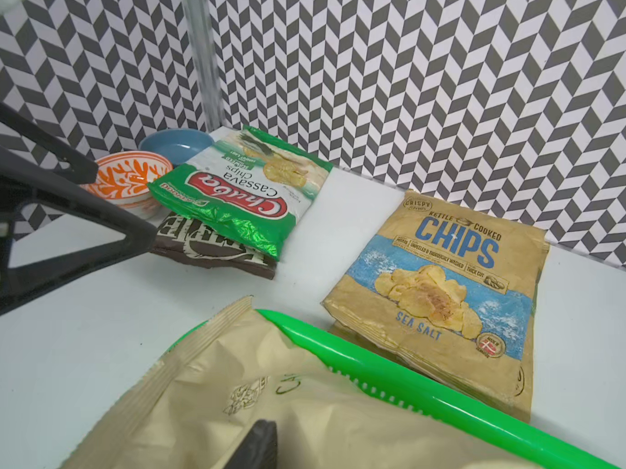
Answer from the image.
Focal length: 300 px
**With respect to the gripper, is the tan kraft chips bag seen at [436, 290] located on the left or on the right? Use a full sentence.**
Aligning the TCP with the tan kraft chips bag seen at [436, 290] requires a shift to the right.

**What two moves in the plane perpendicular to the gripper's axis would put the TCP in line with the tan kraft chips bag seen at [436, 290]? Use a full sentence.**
It's 14.9 cm to the right and 12.4 cm down in the gripper's frame.

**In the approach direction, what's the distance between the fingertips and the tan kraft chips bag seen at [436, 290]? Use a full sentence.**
Only counting the approach direction, the tan kraft chips bag seen at [436, 290] is forward of the fingertip plane by 27.1 cm.

